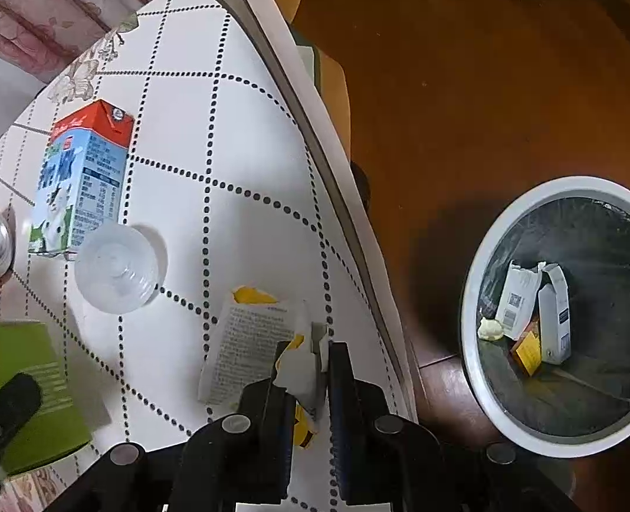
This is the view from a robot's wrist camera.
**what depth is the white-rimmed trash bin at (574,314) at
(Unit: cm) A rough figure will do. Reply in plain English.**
Along the camera's viewing axis, the white-rimmed trash bin at (574,314) is 41 cm out.

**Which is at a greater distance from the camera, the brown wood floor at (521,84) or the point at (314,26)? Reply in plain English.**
From the camera's viewpoint, the farther of the brown wood floor at (521,84) and the point at (314,26) is the point at (314,26).

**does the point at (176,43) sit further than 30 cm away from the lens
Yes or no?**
No.

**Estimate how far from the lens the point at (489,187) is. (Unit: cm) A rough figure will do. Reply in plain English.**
The distance between the lens and the point at (489,187) is 53 cm.

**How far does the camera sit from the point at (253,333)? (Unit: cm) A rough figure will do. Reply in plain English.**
Measured from the camera, the point at (253,333) is 14 cm away.

